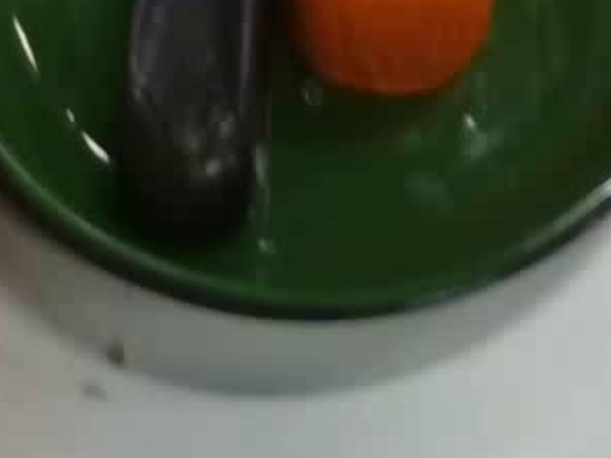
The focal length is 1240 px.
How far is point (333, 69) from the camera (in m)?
0.344
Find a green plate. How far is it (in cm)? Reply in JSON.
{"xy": [397, 205], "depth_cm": 34.8}
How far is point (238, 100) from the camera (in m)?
0.325
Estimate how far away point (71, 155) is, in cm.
35.0
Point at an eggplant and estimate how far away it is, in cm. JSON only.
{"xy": [201, 50], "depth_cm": 32.6}
